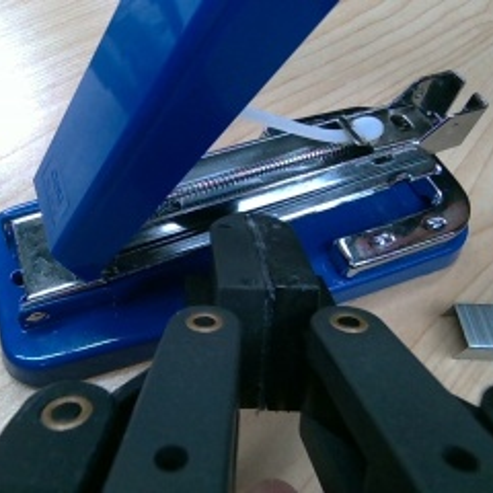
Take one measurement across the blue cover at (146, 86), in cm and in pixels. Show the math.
Real size ≈ 2.5 cm
Opposite edges: (100, 46), (210, 142)
Apparent size = √((210 - 100)² + (142 - 46)²) = 146 px
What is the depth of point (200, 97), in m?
0.067
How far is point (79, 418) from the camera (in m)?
0.057
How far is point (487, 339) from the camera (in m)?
0.111
